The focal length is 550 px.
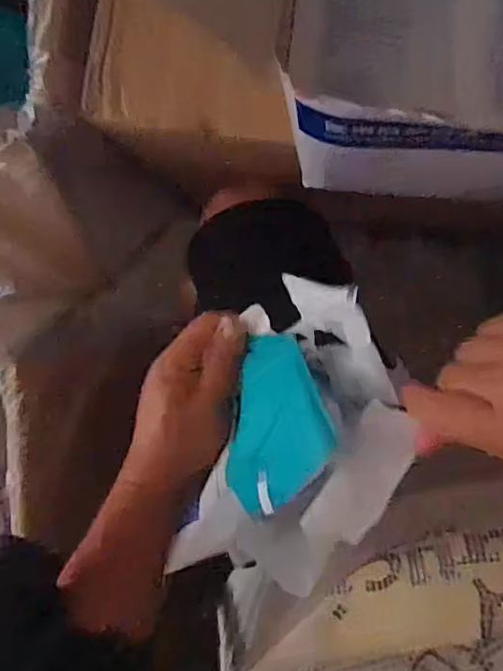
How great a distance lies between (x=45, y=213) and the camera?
0.47 meters

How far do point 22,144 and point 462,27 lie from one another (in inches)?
12.56

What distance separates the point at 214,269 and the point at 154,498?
240mm

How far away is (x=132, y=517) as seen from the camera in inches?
13.25

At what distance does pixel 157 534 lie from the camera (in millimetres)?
341

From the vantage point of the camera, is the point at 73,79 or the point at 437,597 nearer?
the point at 437,597

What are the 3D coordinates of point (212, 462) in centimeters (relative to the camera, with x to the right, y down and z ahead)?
(-2.1, 7.2, 35.7)

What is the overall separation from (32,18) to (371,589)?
0.43m

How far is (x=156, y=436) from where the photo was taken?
35.0 cm

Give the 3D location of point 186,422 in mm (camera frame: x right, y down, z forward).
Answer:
(-36, 48, 354)

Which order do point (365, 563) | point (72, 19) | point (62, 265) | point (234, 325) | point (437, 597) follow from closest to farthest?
point (437, 597)
point (365, 563)
point (234, 325)
point (72, 19)
point (62, 265)

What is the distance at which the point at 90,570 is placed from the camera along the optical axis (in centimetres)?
32.0

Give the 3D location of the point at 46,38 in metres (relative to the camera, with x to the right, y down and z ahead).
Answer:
(-0.153, -0.225, 0.402)

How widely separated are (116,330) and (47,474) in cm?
13.5

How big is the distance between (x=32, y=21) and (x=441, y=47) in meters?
0.31

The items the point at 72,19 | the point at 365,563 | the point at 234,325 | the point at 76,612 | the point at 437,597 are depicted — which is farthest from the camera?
the point at 72,19

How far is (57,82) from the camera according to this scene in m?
0.41

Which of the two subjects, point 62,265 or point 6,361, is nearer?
point 6,361

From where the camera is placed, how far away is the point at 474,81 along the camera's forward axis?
0.28m

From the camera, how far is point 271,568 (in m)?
0.30

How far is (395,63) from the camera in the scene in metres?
0.28
